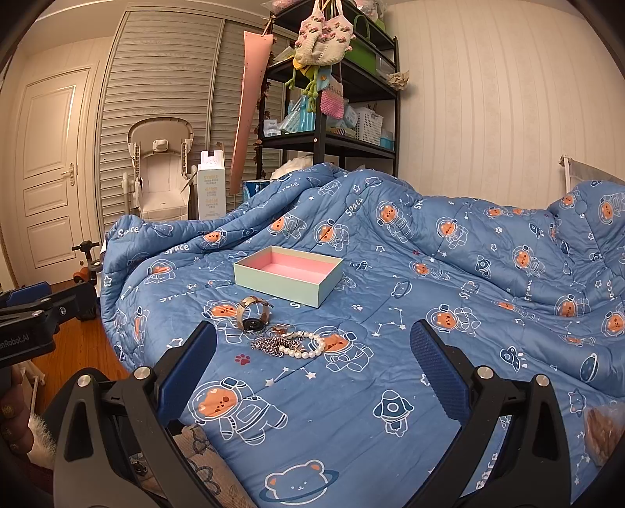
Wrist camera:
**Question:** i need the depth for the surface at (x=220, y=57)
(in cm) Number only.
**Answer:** 137.5

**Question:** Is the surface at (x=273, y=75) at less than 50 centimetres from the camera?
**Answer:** No.

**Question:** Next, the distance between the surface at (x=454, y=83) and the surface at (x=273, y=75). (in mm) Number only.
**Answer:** 1135

